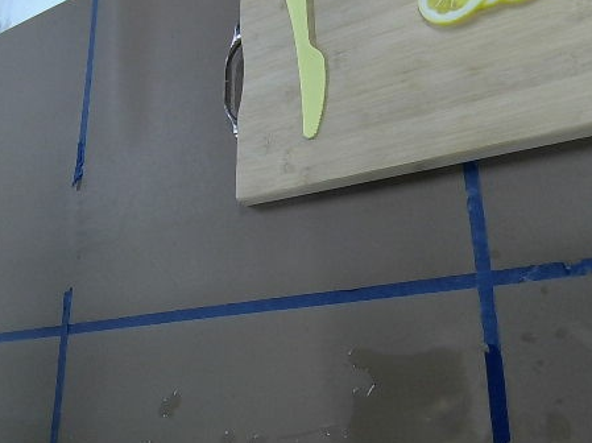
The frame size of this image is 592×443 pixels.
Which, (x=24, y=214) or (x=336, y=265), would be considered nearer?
(x=336, y=265)

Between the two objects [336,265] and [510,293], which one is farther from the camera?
[336,265]

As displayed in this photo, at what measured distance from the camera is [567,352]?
14.25 inches

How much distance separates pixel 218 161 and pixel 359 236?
0.527 ft

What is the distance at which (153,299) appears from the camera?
0.54m

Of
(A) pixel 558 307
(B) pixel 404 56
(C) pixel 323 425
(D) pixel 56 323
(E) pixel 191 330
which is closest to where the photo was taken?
(A) pixel 558 307

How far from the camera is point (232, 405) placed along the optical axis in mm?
469

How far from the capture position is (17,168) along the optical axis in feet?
2.28

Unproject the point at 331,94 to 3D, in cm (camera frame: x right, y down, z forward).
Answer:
(2.8, -9.9, 47.8)

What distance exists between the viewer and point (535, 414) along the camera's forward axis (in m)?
0.36

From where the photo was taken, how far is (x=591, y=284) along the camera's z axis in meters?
0.37

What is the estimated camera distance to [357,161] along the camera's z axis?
451 millimetres

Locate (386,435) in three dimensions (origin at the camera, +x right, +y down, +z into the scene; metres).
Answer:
(0.060, 0.142, 0.402)

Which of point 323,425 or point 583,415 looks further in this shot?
point 323,425

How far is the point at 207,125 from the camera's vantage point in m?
0.56

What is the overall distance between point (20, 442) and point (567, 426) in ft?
1.60

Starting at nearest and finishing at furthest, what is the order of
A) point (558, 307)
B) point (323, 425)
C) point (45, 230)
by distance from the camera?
1. point (558, 307)
2. point (323, 425)
3. point (45, 230)

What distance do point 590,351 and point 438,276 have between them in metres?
0.10

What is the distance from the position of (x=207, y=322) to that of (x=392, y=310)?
162mm

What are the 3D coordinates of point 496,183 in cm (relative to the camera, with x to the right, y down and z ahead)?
(13.4, -2.5, 41.1)

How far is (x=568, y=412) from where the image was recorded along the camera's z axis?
13.91 inches

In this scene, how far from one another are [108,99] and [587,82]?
46.2 centimetres

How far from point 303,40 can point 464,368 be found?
0.29 m
